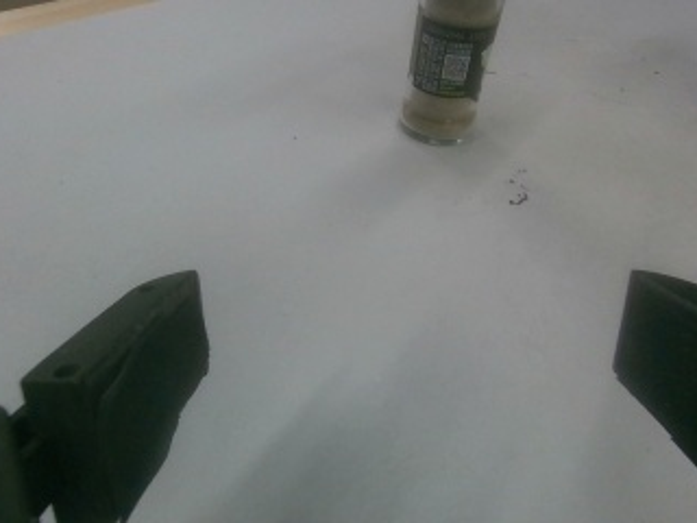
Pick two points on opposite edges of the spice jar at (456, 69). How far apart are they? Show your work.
Real span ≈ 3.4 cm
Opposite edges: (409, 62), (483, 74)
Span in the image = √((483 − 409)² + (74 − 62)²) = 75 px
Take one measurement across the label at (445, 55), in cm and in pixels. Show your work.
Real span ≈ 3.3 cm
Opposite edges: (413, 49), (484, 64)
Span in the image = √((484 − 413)² + (64 − 49)²) = 73 px
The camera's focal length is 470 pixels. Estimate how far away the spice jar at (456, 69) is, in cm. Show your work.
Depth = focal length × real span / span in the image = 470 × 3.4 / 75 = 21.3 cm
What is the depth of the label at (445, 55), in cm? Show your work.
Depth = focal length × real span / span in the image = 470 × 3.3 / 73 = 21.2 cm
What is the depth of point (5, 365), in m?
0.146
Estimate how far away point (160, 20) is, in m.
0.323
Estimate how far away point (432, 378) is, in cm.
15.4
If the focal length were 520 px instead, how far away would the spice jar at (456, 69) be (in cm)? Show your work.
Depth = focal length × real span / span in the image = 520 × 3.4 / 75 = 23.6 cm
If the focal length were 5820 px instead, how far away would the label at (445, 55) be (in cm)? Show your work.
Depth = focal length × real span / span in the image = 5820 × 3.3 / 73 = 263.1 cm
